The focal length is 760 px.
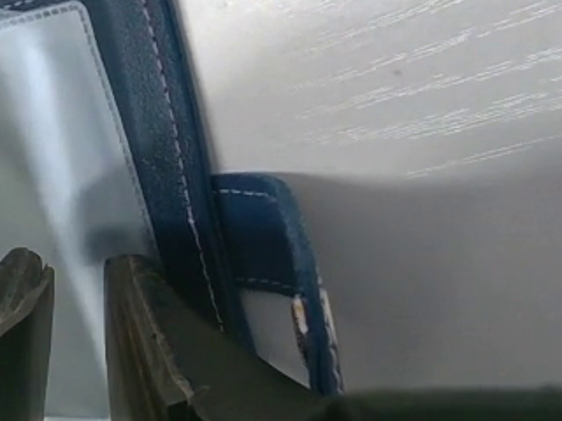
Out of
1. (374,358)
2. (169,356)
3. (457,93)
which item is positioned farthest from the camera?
(374,358)

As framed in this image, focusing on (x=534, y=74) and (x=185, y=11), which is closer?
(x=534, y=74)

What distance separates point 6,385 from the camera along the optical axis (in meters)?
0.092

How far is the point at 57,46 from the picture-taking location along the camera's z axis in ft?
0.450

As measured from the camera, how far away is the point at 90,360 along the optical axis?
0.165 meters

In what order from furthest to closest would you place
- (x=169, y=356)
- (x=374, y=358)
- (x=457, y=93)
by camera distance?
(x=374, y=358), (x=457, y=93), (x=169, y=356)

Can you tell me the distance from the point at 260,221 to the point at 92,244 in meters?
0.040

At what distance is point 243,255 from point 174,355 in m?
0.048

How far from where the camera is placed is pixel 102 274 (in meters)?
0.154

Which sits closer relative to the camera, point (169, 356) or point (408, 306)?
point (169, 356)

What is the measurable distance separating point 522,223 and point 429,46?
2.8 centimetres

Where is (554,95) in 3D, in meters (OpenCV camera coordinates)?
(0.034, -0.015, 0.108)

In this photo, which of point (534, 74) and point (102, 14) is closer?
point (534, 74)

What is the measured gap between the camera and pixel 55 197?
152 millimetres

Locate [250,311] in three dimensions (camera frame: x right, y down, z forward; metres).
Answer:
(-0.006, 0.018, 0.142)

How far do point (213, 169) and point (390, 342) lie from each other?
0.042 metres

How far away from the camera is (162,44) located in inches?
5.11

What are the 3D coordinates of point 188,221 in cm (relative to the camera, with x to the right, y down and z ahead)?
(-1.7, 0.2, 13.9)

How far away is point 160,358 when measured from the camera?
0.090m

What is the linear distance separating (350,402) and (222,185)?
3.99 inches

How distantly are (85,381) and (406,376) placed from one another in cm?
7.3

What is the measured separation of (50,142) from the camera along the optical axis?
14.7cm

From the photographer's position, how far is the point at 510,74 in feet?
0.359
